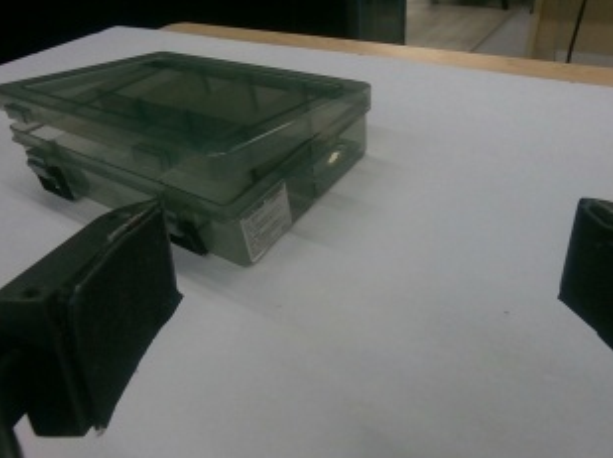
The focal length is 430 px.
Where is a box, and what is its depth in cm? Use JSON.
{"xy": [231, 127], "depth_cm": 25.3}
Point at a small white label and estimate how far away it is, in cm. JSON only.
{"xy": [268, 221], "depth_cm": 21.7}
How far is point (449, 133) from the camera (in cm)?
30.7
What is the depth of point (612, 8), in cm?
125.8
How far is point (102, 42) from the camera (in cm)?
56.6
